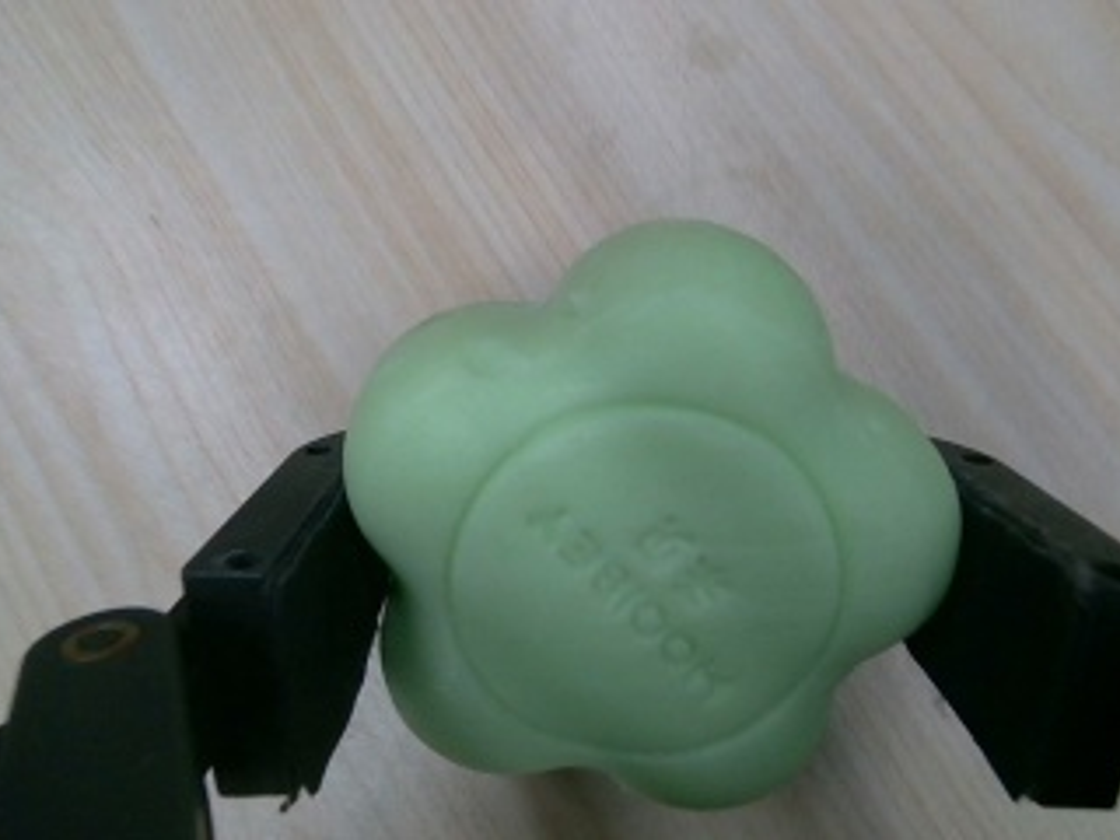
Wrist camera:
The distance from the camera to the green flower-shaped soap at pixel column 656, row 509 is 0.066 m.
Edge to edge, the green flower-shaped soap at pixel column 656, row 509 spans 0.056 m.
